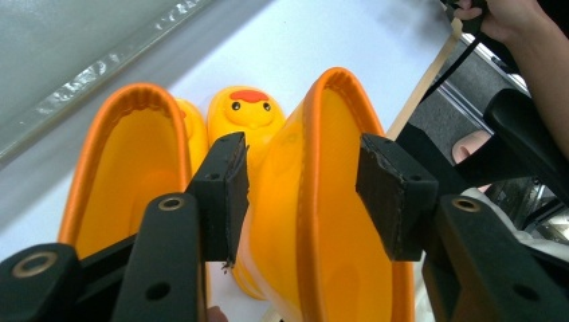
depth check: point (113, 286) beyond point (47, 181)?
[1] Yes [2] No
2
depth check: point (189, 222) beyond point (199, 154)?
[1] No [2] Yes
1
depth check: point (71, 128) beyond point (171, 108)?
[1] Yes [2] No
1
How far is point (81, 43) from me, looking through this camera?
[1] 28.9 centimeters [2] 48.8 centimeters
1
